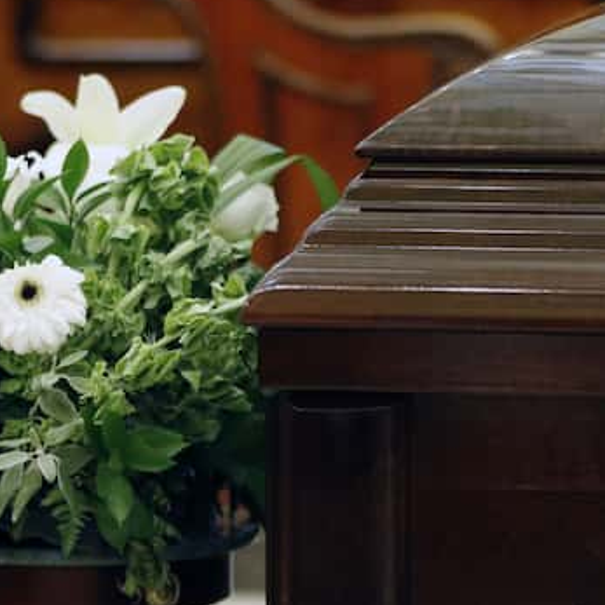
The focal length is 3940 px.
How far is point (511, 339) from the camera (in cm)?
248.3
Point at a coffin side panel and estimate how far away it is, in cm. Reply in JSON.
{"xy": [337, 537], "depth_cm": 252.2}
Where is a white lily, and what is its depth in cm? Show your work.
Position in the image: (101, 122)
Edge pixels: (23, 110), (182, 108)
Span in the image = √((182 - 23)² + (110 - 108)²) = 159 px
Actual span ≈ 12.3 cm
Distance = focal length × actual span / span in the image = 3940 × 12.3 / 159 = 304.8 cm
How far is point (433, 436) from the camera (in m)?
2.510
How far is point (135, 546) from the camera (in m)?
2.807
